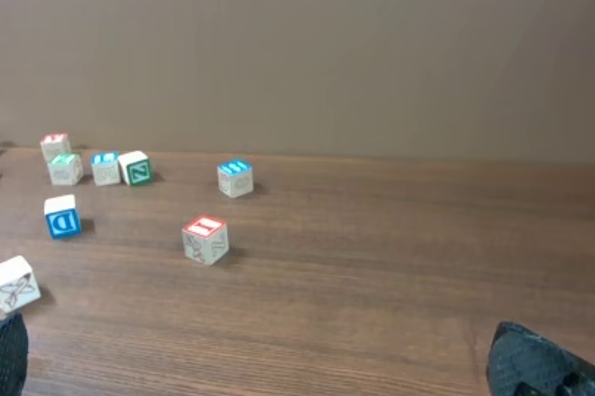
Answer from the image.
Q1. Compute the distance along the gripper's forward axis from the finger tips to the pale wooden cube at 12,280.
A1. 231mm

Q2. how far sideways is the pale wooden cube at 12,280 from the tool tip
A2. left: 195mm

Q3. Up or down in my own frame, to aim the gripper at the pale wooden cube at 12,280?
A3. down

